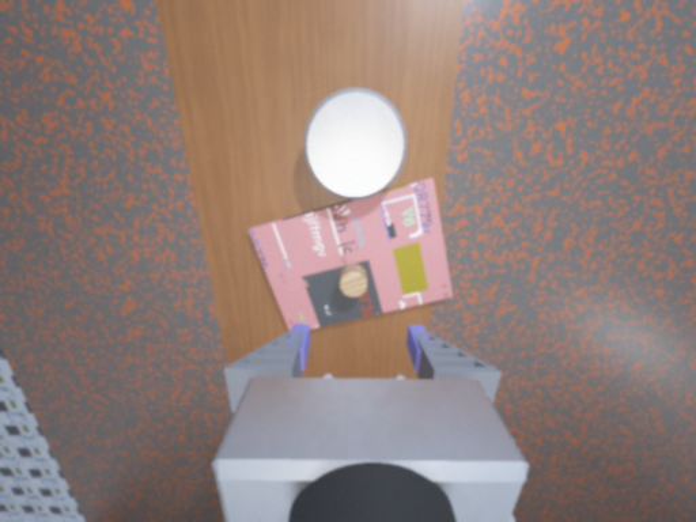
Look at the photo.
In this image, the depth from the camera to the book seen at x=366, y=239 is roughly 27.4 centimetres.
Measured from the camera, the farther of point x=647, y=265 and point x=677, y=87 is point x=647, y=265.
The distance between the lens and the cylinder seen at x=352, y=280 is 26.3 centimetres.
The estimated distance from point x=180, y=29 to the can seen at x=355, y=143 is 17.3 centimetres.
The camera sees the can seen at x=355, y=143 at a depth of 22.0 centimetres.
